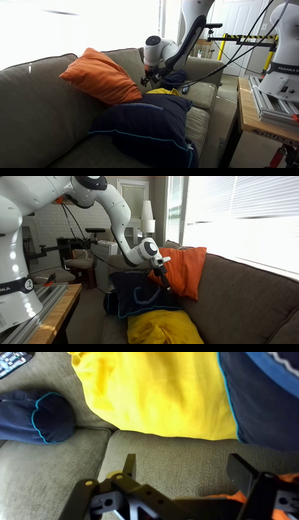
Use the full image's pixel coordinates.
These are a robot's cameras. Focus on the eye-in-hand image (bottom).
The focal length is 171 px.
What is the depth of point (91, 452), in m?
0.551
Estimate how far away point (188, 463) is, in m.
0.370
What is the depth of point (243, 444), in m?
0.351
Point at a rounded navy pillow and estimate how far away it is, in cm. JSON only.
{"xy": [53, 417], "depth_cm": 52.2}
